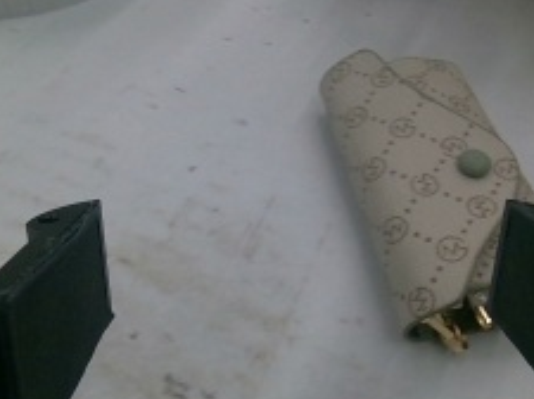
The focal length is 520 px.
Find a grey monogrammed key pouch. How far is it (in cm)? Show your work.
Pixel: (430, 160)
Endpoints: (367, 215), (517, 162)
Apparent size = √((517 − 367)² + (215 − 162)²) = 159 px
True size ≈ 5.0 cm
Depth = focal length × true size ÷ apparent size = 520 × 5.0 ÷ 159 = 16.4 cm
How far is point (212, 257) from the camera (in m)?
0.176
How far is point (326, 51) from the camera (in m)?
0.243
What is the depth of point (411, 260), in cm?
15.2
